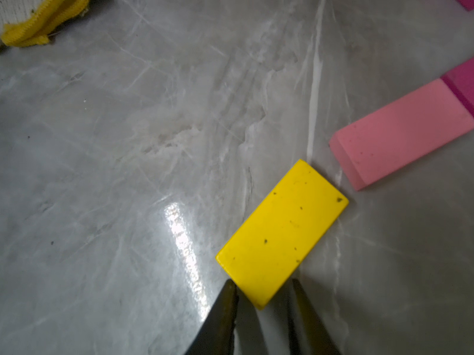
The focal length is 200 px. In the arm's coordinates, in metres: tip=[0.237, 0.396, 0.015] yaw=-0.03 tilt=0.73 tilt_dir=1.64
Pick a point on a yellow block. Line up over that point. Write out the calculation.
Yellow block: at (282, 231)
Going straight down, the gripper lands at: (263, 290)
Offset right in the image ≈ 0.009 m
Offset up in the image ≈ 0.025 m
Image right, in the arm's axes = (cos(yaw), sin(yaw)) = (cos(-0.03), sin(-0.03)) = (1.000, -0.030)
Image up, in the arm's axes = (-sin(yaw), cos(yaw)) = (0.030, 1.000)
Move = offset right * image right + offset up * image up = 0.009 * (1.000, -0.030) + 0.025 * (0.030, 1.000) = (0.010, 0.025) m
Target = tip + move = (0.237, 0.396) + (0.010, 0.025) = (0.247, 0.421) m
Length of the move = sqrt(0.010^2 + 0.025^2) = 0.027 m
Lined up before moving (within 0.02 m)? 0.027 >= 0.02, so no
